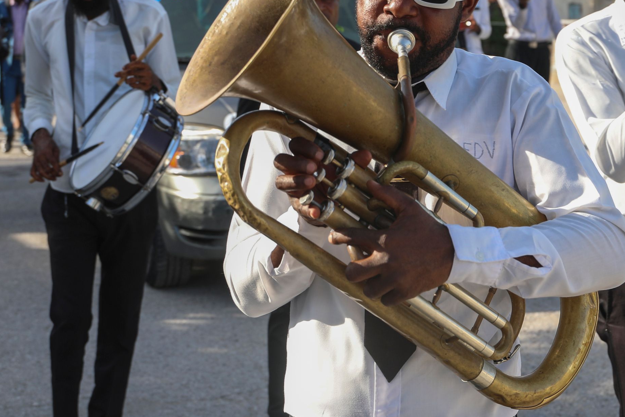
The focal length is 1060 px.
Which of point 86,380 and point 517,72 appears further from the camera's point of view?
point 86,380

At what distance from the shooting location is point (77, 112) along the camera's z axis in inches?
174

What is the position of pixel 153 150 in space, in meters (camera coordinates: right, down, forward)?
(-0.61, -0.23, 4.15)

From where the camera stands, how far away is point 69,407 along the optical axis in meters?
4.21

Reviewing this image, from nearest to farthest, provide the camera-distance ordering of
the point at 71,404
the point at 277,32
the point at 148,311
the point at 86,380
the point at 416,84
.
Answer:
the point at 277,32 < the point at 416,84 < the point at 71,404 < the point at 86,380 < the point at 148,311

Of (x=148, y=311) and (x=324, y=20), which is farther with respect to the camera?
(x=148, y=311)

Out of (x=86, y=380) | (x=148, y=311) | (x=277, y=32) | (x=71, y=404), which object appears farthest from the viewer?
(x=148, y=311)

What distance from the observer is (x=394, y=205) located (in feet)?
5.69

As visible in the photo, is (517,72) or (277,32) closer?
(277,32)

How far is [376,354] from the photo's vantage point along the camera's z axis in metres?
2.02

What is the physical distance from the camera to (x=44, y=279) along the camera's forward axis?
732 centimetres

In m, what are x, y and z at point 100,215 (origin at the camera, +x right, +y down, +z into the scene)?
(-0.83, 0.02, 4.28)

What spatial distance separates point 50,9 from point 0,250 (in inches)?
161

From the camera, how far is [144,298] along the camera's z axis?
703 cm

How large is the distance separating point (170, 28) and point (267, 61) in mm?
3504

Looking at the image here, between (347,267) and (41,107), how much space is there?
307 centimetres

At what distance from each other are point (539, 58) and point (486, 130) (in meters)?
10.8

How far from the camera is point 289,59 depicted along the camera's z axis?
1.72m

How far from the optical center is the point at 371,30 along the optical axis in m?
2.01

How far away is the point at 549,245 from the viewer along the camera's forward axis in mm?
1831

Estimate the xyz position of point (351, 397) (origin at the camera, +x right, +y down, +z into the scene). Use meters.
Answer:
(0.08, 0.36, 2.04)

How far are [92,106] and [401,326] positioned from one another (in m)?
2.84

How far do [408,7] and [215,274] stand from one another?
5654 mm
